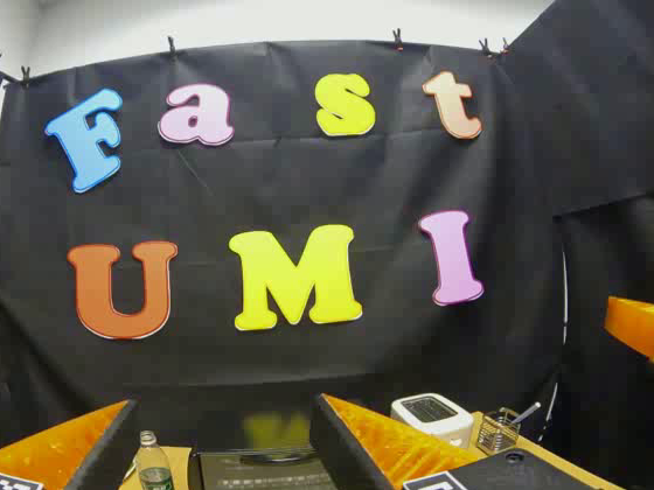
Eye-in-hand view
### What distance separates the surface at 238,40 from the camera in cm? Just the number.
102.8

### What distance separates the surface at 120,156 from the camera in cm? Just the number.
87.2

### What distance separates the surface at 70,225 from the camera in cm? Just the number.
81.7

